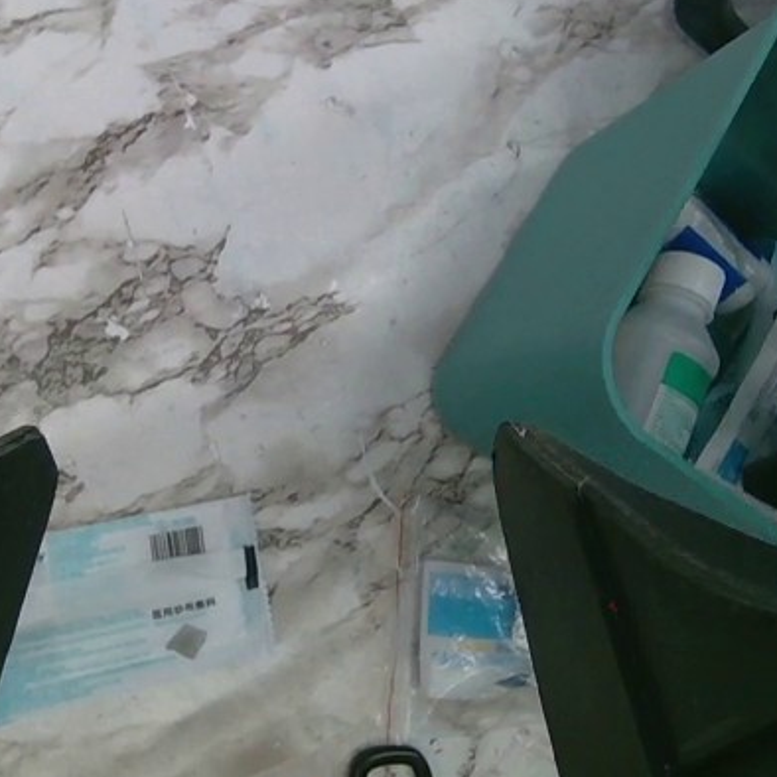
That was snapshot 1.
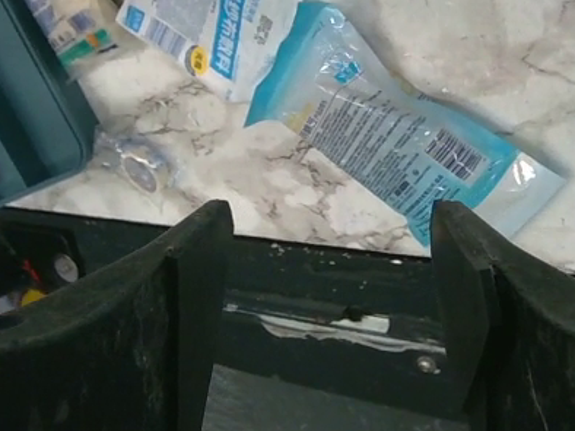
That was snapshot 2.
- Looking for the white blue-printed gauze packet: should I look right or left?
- right
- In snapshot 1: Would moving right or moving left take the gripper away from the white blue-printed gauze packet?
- right
